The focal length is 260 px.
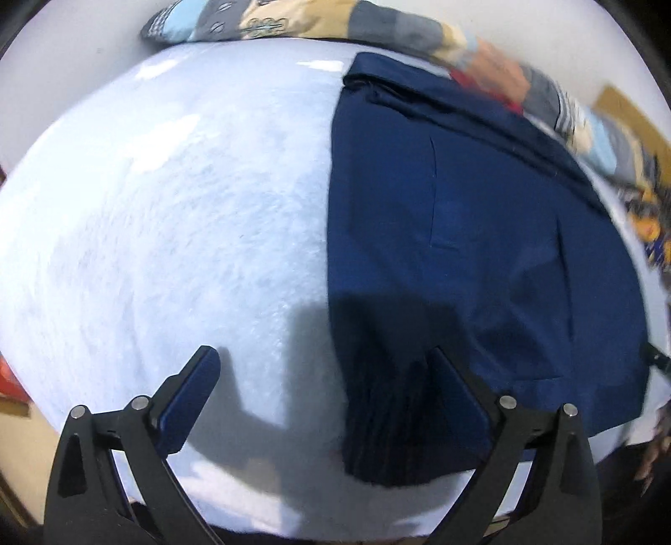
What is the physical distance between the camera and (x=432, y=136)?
0.645 ft

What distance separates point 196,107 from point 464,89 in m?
0.416

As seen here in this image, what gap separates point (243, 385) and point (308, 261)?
0.077 meters

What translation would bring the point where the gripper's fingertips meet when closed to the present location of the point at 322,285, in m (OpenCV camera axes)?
(0.000, -0.028, 0.011)

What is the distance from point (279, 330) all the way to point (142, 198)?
156 mm

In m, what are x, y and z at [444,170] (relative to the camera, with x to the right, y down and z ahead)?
(0.094, -0.080, 0.173)

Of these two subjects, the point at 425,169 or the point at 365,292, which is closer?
the point at 365,292

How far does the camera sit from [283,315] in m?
0.132

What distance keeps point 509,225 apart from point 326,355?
6.25 inches

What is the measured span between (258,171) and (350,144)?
0.243 feet

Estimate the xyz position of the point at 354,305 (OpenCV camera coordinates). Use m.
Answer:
(0.016, 0.016, 0.128)

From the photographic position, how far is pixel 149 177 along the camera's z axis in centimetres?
17.6

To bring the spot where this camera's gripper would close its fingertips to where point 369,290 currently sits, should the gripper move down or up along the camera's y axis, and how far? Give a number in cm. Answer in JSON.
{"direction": "up", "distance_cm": 2.6}

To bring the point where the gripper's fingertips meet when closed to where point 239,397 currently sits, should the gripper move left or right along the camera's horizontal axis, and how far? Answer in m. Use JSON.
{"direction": "left", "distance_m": 0.040}

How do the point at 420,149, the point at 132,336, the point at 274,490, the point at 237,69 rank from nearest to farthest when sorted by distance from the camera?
the point at 274,490, the point at 132,336, the point at 420,149, the point at 237,69

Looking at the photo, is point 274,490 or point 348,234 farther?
point 348,234

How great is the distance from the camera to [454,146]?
7.60 inches

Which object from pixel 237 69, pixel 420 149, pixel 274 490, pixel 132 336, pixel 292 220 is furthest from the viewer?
pixel 237 69

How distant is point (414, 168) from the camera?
17.1 centimetres

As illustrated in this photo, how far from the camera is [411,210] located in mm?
153

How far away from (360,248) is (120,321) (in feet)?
0.497

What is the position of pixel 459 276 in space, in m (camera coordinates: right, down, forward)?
(0.080, 0.002, 0.135)

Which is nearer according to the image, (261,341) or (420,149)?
(261,341)

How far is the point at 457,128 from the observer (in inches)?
8.73

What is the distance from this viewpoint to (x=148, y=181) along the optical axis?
0.570 feet

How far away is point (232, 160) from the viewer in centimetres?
18.6

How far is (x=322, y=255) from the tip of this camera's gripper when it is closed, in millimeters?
49
